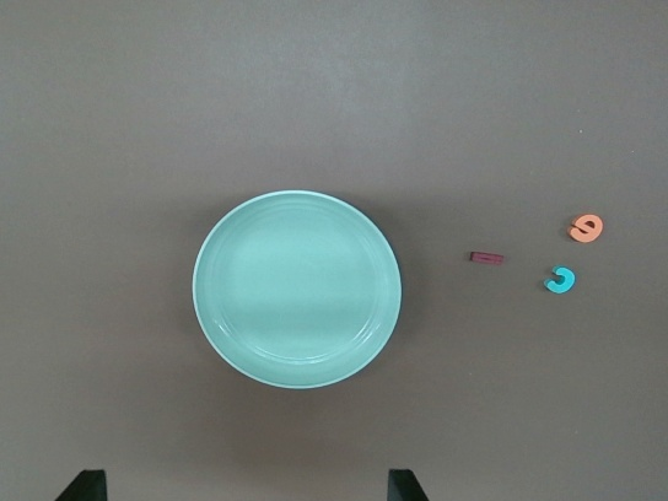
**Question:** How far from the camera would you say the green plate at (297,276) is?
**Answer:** In this image, the depth of the green plate at (297,276) is roughly 46.5cm.

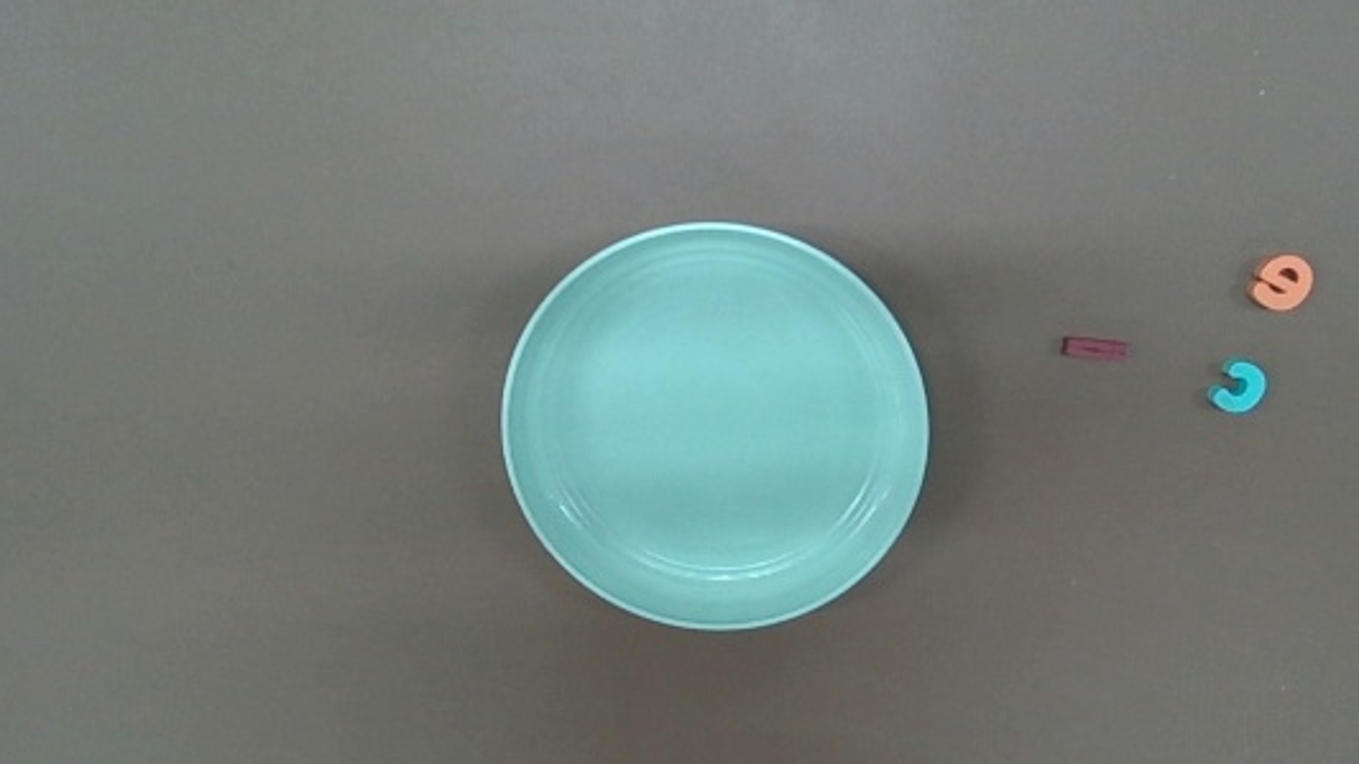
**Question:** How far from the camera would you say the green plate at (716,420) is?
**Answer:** In this image, the depth of the green plate at (716,420) is roughly 47.7cm.

